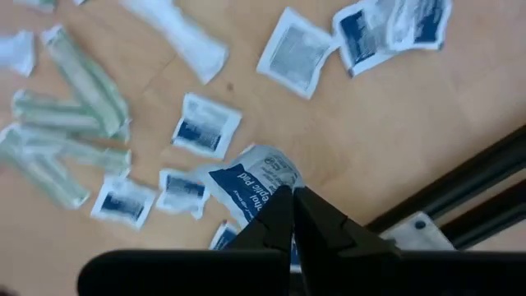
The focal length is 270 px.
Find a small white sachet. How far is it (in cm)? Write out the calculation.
Location: (300, 45)
Opposite edges: (282, 83), (313, 24)
Size in the image = √((313 − 282)² + (83 − 24)²) = 67 px
Physical size ≈ 4.8 cm
Distance = focal length × physical size / size in the image = 270 × 4.8 / 67 = 19.3 cm
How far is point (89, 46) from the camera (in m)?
0.201
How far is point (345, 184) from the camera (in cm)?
25.2
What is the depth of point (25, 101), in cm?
21.6
